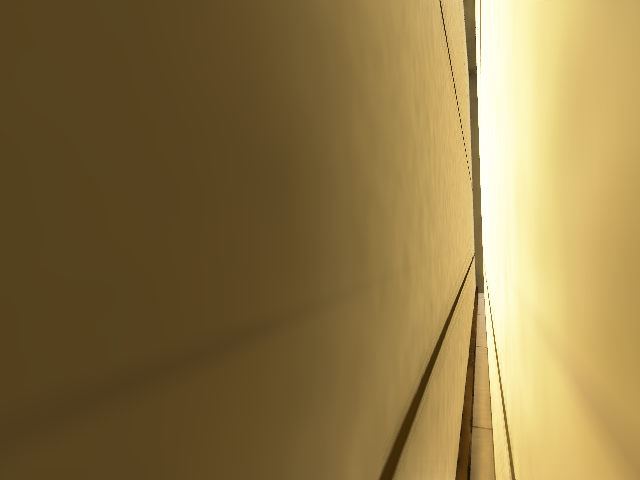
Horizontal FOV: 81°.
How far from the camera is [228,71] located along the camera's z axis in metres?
0.174

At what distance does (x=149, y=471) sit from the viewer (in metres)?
0.126

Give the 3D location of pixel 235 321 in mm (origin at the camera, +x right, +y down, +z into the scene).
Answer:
(-39, 38, 173)

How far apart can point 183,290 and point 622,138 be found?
5.38 inches

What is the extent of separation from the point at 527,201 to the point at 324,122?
149 mm

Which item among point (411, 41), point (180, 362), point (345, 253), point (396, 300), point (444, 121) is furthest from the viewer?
point (444, 121)

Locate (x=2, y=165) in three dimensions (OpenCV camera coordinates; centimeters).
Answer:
(-7.6, -1.8, 9.0)

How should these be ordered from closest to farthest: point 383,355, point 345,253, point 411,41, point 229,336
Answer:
point 229,336 → point 345,253 → point 383,355 → point 411,41

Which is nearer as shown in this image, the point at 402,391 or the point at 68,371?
the point at 68,371

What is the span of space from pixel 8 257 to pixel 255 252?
4.25 inches

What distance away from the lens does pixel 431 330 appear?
81.8 cm

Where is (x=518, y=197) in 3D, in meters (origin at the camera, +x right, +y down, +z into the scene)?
(0.138, -0.030, 0.260)

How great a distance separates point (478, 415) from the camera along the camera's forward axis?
1964mm

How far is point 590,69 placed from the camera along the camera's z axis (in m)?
0.088

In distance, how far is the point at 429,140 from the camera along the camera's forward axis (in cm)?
89.2

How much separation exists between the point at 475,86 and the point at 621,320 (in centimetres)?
737.6

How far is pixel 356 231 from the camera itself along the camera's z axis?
34.5 cm

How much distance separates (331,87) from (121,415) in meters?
0.261

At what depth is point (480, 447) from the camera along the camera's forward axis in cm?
166.2

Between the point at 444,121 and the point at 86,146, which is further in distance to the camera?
the point at 444,121

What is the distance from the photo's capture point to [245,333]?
0.179 m

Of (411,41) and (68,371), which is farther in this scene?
(411,41)

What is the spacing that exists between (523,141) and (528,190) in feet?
0.114
